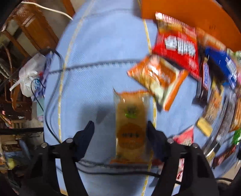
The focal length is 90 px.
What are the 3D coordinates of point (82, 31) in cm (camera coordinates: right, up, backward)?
(-8.5, 15.5, -15.8)

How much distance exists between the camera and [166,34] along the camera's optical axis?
0.109 metres

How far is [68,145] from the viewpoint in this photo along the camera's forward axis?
0.067 metres

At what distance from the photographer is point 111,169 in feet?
0.384

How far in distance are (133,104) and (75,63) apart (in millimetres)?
126

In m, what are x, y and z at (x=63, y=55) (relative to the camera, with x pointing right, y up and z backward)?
(-0.121, 0.093, -0.155)

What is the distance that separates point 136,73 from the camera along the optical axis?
0.125 m

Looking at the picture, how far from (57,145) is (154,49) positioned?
16.8 cm

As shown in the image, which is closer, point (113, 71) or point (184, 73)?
point (184, 73)

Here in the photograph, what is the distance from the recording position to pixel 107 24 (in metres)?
0.151

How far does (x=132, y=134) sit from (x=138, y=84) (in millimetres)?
68

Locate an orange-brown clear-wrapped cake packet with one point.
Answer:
[130,126]

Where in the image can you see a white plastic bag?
(30, 75)

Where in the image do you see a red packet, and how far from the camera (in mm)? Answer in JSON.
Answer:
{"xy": [177, 45], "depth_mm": 99}

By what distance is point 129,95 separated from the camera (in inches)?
4.31

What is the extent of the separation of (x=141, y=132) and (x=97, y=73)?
10.6 cm

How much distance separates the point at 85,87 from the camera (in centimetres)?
13.9

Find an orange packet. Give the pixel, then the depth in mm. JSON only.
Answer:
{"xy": [158, 75], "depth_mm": 112}

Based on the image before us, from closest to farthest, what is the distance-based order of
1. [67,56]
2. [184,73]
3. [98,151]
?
[184,73] → [98,151] → [67,56]

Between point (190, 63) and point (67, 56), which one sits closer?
point (190, 63)

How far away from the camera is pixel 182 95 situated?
0.118 m
